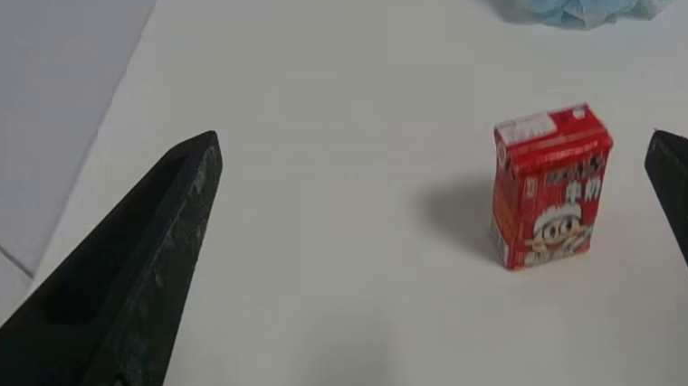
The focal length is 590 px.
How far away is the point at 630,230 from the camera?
1.048 feet

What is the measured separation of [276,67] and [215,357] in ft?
0.763

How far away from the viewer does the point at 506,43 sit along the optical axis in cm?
43.0

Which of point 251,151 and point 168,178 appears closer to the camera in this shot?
point 168,178

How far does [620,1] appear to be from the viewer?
0.401 metres

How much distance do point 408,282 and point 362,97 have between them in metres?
0.154

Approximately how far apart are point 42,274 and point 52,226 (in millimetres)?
34

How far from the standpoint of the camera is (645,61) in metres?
0.395

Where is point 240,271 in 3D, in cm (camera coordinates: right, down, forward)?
(-6.0, 4.6, 35.2)

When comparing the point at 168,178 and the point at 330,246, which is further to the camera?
the point at 330,246

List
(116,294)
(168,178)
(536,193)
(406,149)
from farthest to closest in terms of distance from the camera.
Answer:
(406,149) → (536,193) → (168,178) → (116,294)

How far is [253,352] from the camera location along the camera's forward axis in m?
0.320

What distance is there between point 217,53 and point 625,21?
0.325 metres

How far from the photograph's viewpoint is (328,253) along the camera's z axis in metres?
0.348

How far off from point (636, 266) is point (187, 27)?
15.97 inches

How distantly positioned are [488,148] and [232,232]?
171 mm

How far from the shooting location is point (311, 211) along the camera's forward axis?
0.368 metres

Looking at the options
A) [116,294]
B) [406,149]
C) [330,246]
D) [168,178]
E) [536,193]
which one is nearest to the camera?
[116,294]

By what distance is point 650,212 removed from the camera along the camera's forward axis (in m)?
0.323

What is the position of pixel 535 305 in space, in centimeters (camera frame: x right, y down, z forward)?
(10.1, 5.9, 30.4)

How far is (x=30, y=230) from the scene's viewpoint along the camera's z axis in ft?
1.235

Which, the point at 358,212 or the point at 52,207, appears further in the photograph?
the point at 52,207

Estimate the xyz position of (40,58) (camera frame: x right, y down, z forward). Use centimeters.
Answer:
(-19.8, -8.9, 38.8)
